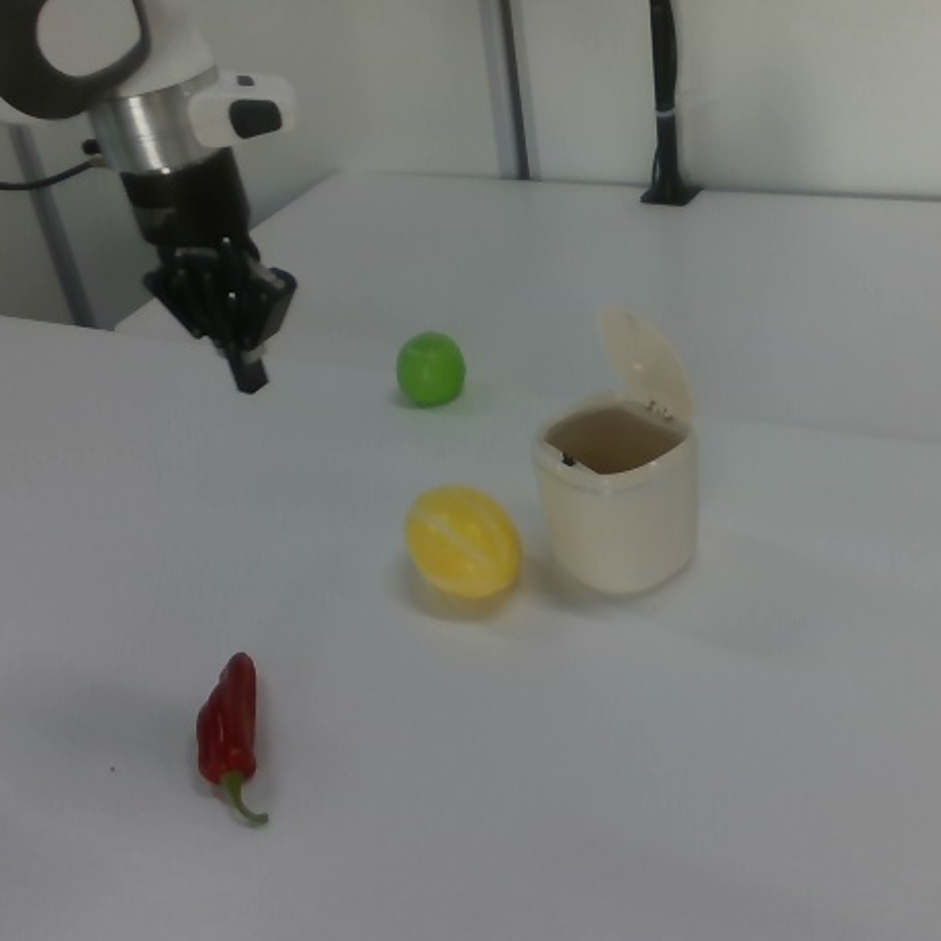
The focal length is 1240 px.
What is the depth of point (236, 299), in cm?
85.1
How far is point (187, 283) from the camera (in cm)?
85.2
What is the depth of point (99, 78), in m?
0.695
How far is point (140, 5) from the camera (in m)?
0.718
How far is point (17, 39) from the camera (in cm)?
65.5
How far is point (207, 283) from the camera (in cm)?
84.0
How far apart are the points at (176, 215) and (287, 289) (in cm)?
8.6
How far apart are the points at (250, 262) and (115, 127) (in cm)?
12.2
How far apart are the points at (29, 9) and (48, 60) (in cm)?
2.7
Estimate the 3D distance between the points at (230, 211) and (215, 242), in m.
0.024
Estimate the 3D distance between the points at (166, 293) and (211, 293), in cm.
5.4
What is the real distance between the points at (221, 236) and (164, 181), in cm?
5.0
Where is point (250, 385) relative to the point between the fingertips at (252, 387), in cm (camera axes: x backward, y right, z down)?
1.2, 0.1, -0.1
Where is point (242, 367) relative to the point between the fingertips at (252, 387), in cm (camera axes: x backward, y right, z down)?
2.2, -0.3, -1.4
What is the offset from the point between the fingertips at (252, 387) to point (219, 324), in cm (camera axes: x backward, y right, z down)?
3.3, -1.7, -4.3
